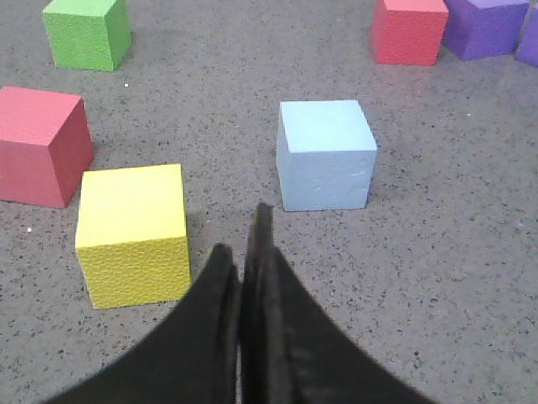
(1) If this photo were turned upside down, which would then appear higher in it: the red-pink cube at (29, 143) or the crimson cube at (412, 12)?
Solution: the red-pink cube
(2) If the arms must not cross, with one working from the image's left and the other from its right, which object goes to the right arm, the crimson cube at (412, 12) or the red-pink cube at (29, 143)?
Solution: the crimson cube
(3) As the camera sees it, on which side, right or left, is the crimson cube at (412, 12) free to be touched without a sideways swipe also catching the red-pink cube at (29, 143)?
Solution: right
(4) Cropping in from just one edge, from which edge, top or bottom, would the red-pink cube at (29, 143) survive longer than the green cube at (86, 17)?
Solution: top
